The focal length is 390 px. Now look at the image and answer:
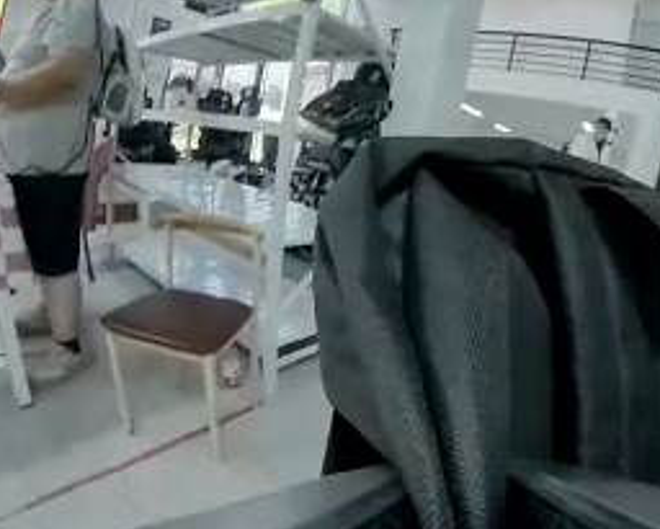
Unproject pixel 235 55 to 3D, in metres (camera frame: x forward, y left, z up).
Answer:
(2.342, 0.636, 1.253)

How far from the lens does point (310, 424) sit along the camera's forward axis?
1483mm

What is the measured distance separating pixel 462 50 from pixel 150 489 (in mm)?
1940

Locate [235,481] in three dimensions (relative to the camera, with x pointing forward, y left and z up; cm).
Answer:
(121.8, 33.5, -68.0)

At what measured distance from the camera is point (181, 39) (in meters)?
1.99

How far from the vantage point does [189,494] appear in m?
1.16

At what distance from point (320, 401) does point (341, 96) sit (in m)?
1.23

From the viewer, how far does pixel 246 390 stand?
1.63m

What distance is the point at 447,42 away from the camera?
4.457 ft

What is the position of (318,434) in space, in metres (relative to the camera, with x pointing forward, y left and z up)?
(1.432, 0.068, -0.628)

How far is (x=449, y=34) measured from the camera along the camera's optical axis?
1.35 metres

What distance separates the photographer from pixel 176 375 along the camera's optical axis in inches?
67.64

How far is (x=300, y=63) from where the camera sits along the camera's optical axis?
49.95 inches

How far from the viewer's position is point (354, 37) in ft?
4.89
